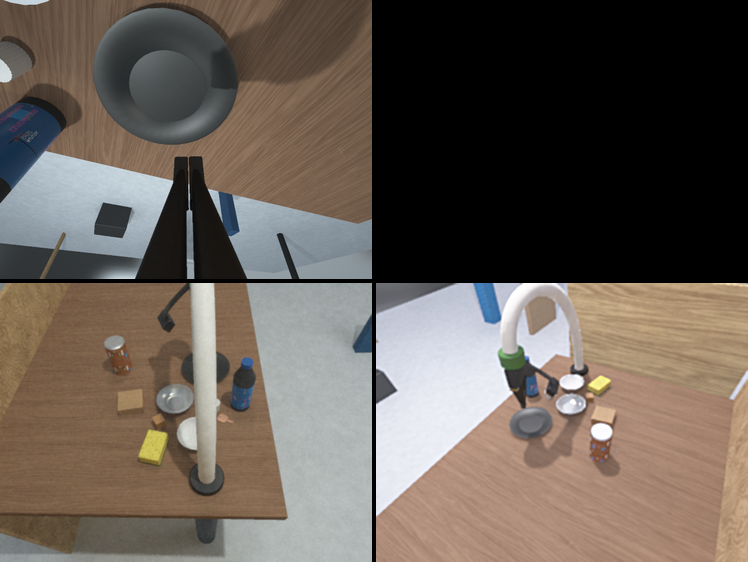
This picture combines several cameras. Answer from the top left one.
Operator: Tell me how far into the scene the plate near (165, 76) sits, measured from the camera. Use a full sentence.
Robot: The plate near (165, 76) lies at roughly 194 millimeters from the camera.
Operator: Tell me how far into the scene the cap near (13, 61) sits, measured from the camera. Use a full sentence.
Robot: The cap near (13, 61) lies at roughly 168 millimeters from the camera.
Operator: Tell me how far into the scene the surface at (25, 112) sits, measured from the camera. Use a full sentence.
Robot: The surface at (25, 112) lies at roughly 199 millimeters from the camera.
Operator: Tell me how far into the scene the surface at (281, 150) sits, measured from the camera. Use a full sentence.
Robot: The surface at (281, 150) lies at roughly 281 millimeters from the camera.
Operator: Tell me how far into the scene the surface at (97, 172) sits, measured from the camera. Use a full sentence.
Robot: The surface at (97, 172) lies at roughly 1545 millimeters from the camera.
